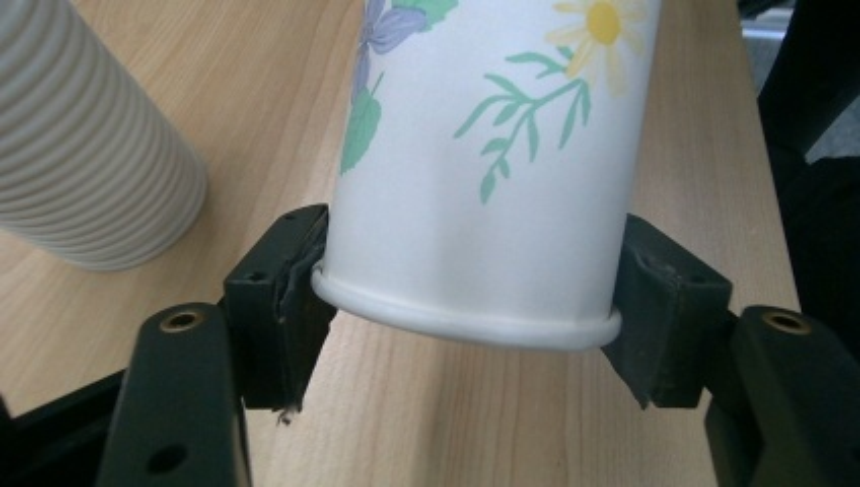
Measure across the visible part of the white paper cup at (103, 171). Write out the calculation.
True span: about 8.7 cm
Edge pixels: (103, 45), (103, 268)
Apparent span = 268 - 45 = 223 px
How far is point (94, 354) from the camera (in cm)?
17.5
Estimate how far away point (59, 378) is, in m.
0.172
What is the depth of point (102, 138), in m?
0.146
